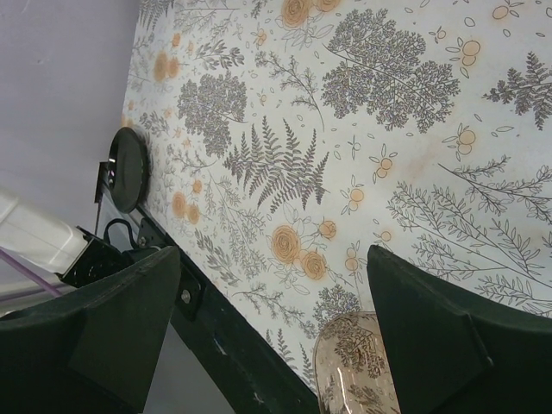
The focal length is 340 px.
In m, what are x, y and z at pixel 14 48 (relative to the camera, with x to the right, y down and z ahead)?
(-0.407, -0.252, 0.521)

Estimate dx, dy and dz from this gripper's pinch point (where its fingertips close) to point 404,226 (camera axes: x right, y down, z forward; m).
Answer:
(0.101, -0.007, 0.115)

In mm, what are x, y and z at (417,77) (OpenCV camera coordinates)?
(106, -100, 252)

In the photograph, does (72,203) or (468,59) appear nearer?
(468,59)

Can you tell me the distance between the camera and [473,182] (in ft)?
0.753

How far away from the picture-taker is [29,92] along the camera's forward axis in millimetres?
560

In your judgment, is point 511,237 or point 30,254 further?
point 30,254

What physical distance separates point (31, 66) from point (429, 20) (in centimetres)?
59.9

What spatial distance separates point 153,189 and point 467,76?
0.465 metres

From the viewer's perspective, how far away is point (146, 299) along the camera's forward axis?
0.110 m

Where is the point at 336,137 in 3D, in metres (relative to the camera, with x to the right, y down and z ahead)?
(0.054, -0.066, 0.305)

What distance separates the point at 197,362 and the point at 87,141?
0.472 m

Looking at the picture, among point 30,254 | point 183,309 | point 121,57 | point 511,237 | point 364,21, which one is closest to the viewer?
point 511,237

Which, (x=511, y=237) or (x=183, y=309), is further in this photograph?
(x=183, y=309)

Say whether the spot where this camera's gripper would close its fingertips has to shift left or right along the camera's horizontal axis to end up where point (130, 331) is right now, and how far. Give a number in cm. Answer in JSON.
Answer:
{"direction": "left", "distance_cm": 4.1}

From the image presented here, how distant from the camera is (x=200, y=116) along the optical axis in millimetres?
453

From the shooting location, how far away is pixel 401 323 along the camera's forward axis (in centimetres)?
10.8

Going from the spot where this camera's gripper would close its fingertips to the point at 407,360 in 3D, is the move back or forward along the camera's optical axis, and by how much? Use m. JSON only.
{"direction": "back", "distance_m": 0.045}

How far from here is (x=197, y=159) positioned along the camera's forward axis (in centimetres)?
46.2

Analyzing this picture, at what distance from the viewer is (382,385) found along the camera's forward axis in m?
0.281

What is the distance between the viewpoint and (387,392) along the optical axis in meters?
0.278

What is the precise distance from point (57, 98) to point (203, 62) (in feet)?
1.064

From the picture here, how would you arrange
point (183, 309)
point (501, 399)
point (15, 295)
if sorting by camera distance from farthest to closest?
point (15, 295), point (183, 309), point (501, 399)

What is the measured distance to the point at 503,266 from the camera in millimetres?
219

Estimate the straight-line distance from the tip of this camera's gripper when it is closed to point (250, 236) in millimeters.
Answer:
243

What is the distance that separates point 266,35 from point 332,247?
0.770 ft

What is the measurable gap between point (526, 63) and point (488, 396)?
0.723 feet
